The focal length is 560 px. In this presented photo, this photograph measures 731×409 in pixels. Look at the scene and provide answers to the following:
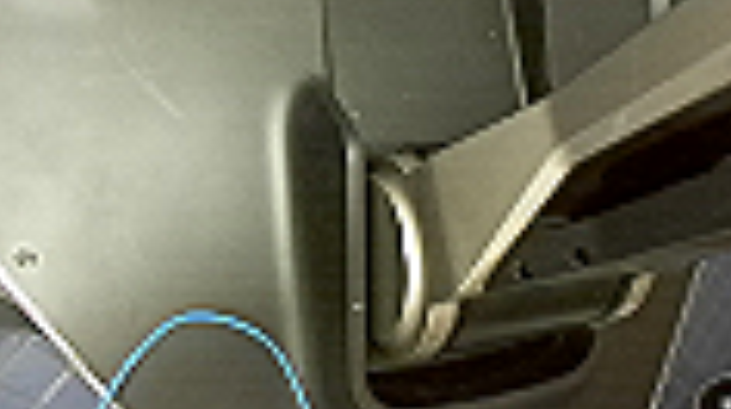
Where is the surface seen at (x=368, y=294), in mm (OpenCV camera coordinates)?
(2, 54, 332)

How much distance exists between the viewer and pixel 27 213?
0.953 ft

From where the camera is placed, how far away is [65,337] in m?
0.289

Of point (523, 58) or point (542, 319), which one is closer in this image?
point (542, 319)

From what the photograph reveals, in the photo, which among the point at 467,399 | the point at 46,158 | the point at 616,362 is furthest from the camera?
the point at 616,362

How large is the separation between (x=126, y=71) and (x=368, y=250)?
0.558ft

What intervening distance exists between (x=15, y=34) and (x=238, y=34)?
0.384 ft

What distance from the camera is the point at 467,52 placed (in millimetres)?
449

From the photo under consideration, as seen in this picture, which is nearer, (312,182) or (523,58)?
(312,182)

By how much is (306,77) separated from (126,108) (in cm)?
10.9

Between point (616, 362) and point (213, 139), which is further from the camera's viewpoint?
point (616, 362)

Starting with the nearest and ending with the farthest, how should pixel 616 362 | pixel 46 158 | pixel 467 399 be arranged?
1. pixel 46 158
2. pixel 467 399
3. pixel 616 362

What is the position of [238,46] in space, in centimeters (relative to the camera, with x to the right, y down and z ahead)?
(-7.7, -9.5, 34.6)

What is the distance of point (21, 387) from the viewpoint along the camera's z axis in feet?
1.823

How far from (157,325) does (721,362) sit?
3.560 ft

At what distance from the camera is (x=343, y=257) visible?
326 millimetres

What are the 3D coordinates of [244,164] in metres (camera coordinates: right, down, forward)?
(-0.073, -0.024, 0.339)

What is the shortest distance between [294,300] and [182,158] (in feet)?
0.350

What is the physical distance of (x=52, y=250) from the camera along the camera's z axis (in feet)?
0.961

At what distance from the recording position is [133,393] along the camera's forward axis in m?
0.300

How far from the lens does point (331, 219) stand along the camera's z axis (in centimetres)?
33.1

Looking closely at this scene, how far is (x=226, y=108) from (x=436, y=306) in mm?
171

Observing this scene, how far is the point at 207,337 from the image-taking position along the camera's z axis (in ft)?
1.044
